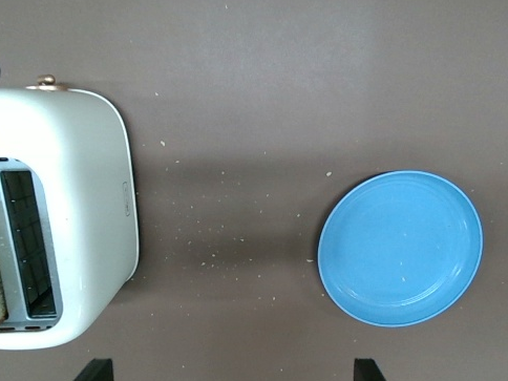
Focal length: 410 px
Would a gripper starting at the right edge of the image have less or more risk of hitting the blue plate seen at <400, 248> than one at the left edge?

More.

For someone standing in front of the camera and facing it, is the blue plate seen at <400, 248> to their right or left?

Left.

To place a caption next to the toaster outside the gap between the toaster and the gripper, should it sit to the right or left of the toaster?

Left.

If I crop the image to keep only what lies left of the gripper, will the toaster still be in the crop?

Yes.

